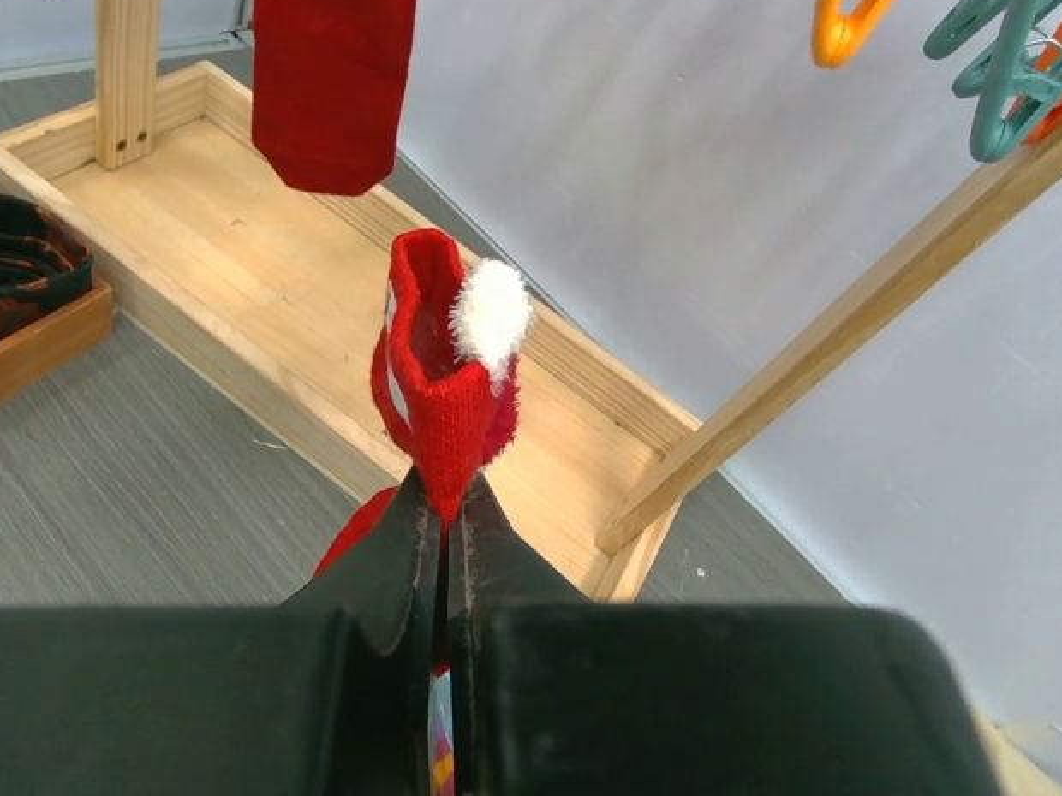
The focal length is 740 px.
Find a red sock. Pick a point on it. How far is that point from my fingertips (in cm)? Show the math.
Where the fingertips would meet: pixel (441, 484), depth ≈ 14.9 cm
Red sock: pixel (331, 17), depth ≈ 32.9 cm
Forward = object depth - fingertip depth = 32.9 - 14.9 = 18.0 cm
Right of the fingertips ≈ -5.3 cm
Down from the fingertips ≈ -18.6 cm
Total distance = sqrt(forward^2 + right^2 + down^2) = sqrt(18.0^2 + (-5.3)^2 + (-18.6)^2) = 26.4 cm
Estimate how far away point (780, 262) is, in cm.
59.8
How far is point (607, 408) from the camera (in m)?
0.659
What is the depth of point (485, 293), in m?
0.122
